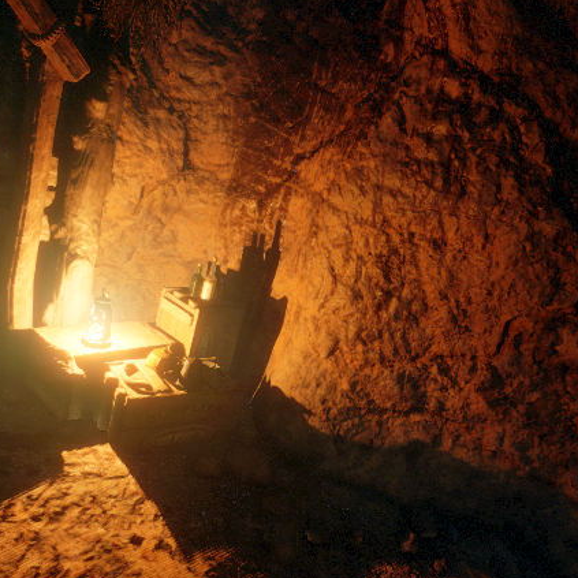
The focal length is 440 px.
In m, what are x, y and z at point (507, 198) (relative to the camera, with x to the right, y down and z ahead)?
(1.68, -0.69, 3.22)

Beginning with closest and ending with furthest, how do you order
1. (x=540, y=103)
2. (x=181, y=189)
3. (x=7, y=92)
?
1. (x=540, y=103)
2. (x=7, y=92)
3. (x=181, y=189)

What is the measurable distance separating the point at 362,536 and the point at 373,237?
250 centimetres

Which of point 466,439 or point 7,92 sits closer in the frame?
point 466,439

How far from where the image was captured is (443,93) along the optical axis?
11.2ft

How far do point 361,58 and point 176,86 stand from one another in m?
2.06

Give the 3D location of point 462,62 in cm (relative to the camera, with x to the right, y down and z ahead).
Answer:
(131, -168, 326)

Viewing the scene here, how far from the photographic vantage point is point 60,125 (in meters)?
4.23

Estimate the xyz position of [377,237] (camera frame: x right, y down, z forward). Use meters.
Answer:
(0.82, -0.46, 3.90)

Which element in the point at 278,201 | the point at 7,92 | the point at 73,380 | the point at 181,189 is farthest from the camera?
the point at 181,189

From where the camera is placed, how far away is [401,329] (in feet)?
12.6

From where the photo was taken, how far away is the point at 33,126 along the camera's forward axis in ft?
12.2

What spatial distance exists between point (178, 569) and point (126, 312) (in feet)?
12.3

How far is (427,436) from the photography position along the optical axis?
378cm

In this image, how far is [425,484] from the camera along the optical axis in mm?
3780

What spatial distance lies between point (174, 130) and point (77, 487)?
3710 mm

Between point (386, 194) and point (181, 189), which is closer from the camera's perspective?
point (386, 194)

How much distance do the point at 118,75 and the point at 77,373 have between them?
8.01 ft

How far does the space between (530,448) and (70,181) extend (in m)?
4.53

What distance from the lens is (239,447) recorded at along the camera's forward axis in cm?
401

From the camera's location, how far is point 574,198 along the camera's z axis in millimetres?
2950

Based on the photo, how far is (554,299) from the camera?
10.3 ft

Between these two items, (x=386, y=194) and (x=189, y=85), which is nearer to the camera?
(x=386, y=194)
